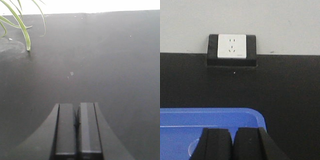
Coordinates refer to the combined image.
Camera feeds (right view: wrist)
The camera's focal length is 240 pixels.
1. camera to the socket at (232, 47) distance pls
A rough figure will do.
approximately 693 mm
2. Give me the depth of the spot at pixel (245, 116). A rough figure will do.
approximately 469 mm
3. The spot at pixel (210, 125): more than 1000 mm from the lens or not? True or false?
false
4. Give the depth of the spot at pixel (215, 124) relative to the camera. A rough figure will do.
approximately 472 mm
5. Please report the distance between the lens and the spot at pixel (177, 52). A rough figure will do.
approximately 770 mm
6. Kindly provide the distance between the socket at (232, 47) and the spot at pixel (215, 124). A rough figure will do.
approximately 288 mm
